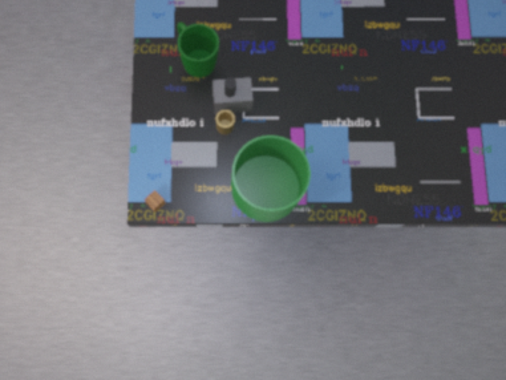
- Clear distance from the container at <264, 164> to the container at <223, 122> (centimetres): 6
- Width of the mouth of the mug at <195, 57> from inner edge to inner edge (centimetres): 7
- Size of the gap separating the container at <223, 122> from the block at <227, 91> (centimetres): 1
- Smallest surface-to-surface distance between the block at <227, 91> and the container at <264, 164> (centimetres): 9
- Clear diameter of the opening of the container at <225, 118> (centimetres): 3
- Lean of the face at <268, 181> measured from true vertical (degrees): 90
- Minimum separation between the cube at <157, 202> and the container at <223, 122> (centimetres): 16
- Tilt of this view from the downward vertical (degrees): 15
